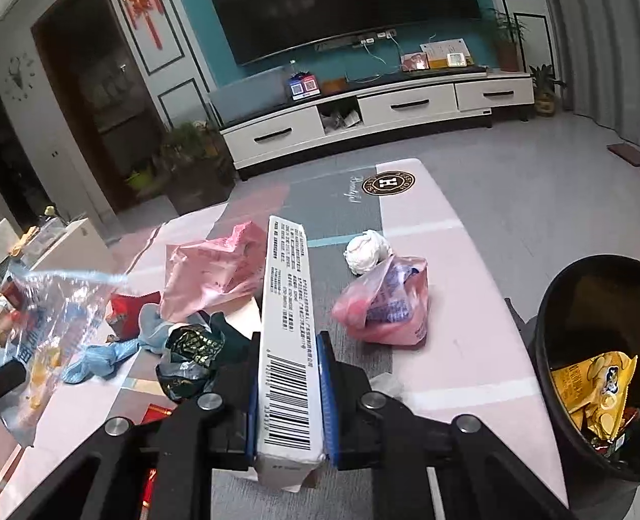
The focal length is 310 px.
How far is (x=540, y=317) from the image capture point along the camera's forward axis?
0.195 meters

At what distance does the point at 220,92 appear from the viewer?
5.337 ft

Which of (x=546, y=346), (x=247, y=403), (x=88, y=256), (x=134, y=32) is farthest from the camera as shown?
(x=134, y=32)

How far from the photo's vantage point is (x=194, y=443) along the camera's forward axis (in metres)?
0.058

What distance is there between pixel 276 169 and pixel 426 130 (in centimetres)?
96.5

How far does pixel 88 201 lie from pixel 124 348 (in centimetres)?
289.7

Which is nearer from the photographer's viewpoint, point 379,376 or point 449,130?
point 379,376

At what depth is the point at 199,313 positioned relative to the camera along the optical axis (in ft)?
0.851

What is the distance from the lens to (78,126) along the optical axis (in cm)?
197.1

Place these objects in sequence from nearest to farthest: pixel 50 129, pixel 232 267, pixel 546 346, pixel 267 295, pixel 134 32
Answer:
pixel 267 295, pixel 546 346, pixel 232 267, pixel 134 32, pixel 50 129

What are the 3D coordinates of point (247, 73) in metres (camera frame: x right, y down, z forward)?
(-0.448, -1.221, 1.742)

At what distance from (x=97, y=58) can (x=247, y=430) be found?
310.4 centimetres

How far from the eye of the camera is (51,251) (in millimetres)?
372

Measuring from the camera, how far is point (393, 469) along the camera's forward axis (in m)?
0.052

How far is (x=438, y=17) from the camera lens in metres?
1.419

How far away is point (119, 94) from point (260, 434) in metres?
3.179

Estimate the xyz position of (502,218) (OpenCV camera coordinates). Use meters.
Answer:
(0.648, -0.147, 0.965)

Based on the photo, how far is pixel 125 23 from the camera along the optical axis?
1.401m

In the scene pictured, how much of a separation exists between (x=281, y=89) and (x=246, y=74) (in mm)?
342

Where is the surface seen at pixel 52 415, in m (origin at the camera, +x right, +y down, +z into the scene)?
(-0.329, 0.196, 0.245)

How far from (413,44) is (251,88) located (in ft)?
3.517

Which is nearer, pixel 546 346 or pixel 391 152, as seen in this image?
pixel 546 346

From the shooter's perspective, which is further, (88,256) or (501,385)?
(88,256)
